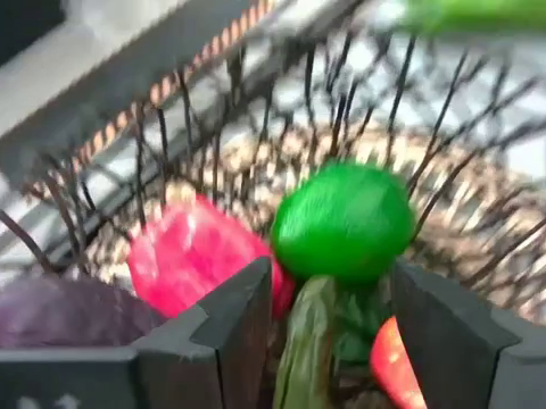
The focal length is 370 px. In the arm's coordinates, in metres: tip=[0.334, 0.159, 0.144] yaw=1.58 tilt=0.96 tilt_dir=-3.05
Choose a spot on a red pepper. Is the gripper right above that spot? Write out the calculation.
Red pepper: pixel (390, 364)
Where the gripper would land: (341, 335)
Gap right in the image: about 0.020 m
Gap up in the image: about -0.011 m
Image right, in the arm's axes = (cos(yaw), sin(yaw)) = (cos(1.58), sin(1.58)) = (-0.009, 1.000)
Image up, in the arm's axes = (-sin(yaw), cos(yaw)) = (-1.000, -0.009)
Move = gap right * image right + gap up * image up = 0.020 * (-0.009, 1.000) + (-0.011) * (-1.000, -0.009) = (0.011, 0.020) m
New position = tip + move = (0.334, 0.159) + (0.011, 0.020) = (0.345, 0.179) m
Distance to move = sqrt(0.011^2 + 0.020^2) = 0.023 m
Lined up (within 0.02 m)? 0.023 >= 0.02, so no
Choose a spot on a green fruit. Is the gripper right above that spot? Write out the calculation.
Green fruit: pixel (342, 232)
Where the gripper would land: (341, 335)
Gap right in the image: about 0.004 m
Gap up in the image: about 0.047 m
Image right, in the arm's axes = (cos(yaw), sin(yaw)) = (cos(1.58), sin(1.58)) = (-0.009, 1.000)
Image up, in the arm's axes = (-sin(yaw), cos(yaw)) = (-1.000, -0.009)
Move = gap right * image right + gap up * image up = 0.004 * (-0.009, 1.000) + 0.047 * (-1.000, -0.009) = (-0.047, 0.004) m
New position = tip + move = (0.334, 0.159) + (-0.047, 0.004) = (0.287, 0.163) m
Distance to move = sqrt((-0.047)^2 + 0.004^2) = 0.047 m
Lined up (within 0.02 m)? 0.047 >= 0.02, so no
